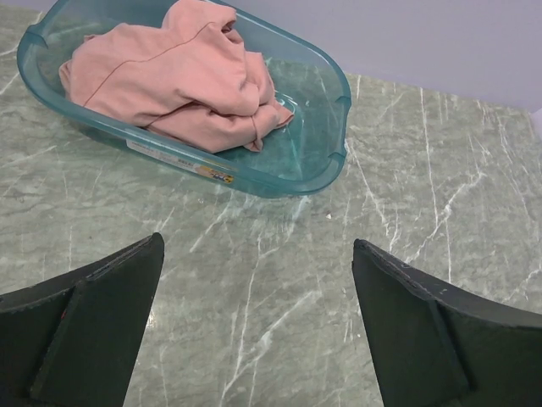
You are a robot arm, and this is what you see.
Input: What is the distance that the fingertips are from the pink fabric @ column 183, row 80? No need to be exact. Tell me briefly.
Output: 29 centimeters, roughly.
